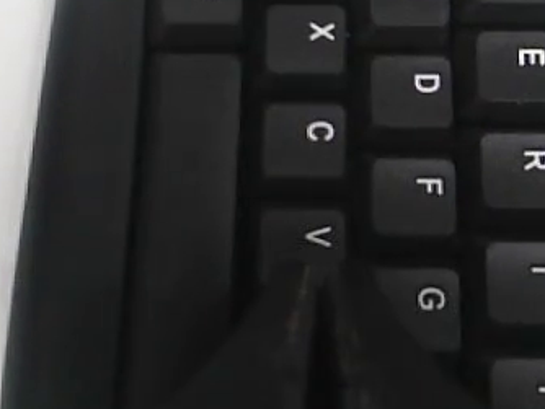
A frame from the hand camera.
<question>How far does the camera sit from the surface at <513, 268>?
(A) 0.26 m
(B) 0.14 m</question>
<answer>(B)</answer>
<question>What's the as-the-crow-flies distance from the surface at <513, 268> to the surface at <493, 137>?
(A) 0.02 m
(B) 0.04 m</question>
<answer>(A)</answer>
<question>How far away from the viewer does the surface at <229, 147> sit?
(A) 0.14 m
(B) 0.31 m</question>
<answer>(A)</answer>
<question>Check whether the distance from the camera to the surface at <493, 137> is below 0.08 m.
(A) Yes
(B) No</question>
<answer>(B)</answer>
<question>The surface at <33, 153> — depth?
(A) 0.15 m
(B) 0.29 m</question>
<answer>(A)</answer>
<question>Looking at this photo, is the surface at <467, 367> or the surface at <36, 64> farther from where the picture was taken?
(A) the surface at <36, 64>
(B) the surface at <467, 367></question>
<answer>(A)</answer>
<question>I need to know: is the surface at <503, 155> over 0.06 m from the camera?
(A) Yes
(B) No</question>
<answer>(A)</answer>
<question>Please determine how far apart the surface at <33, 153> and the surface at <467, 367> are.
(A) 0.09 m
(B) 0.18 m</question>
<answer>(A)</answer>
